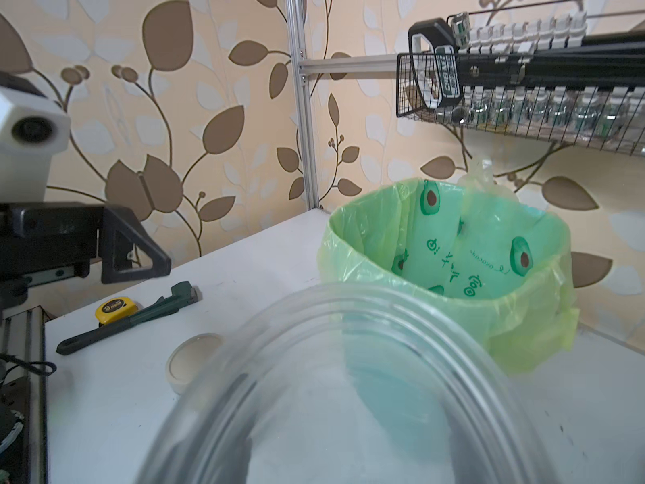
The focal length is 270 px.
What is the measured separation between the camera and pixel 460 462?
7.6 cm

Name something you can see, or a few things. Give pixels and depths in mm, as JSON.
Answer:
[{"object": "yellow tape measure", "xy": [115, 310], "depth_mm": 590}]

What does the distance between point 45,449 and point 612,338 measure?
88.4 cm

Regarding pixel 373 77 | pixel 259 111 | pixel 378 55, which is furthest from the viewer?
pixel 259 111

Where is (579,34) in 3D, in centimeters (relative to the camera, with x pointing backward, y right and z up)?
(-24.7, 26.1, 19.7)

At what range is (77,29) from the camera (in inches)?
21.42

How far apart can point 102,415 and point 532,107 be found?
72.1 cm

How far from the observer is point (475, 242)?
1.165ft

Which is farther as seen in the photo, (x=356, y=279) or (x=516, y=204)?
(x=516, y=204)

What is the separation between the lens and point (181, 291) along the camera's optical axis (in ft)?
2.056

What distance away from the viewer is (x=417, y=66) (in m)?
0.405

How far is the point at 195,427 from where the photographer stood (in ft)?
0.870

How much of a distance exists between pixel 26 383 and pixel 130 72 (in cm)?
56.0

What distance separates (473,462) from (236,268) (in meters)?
0.702

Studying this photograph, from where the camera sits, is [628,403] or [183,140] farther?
[183,140]

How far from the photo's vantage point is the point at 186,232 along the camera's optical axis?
2.584ft

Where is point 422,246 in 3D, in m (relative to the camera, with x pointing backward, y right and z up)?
(-0.414, 0.159, -0.006)

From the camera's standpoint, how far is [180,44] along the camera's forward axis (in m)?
0.641
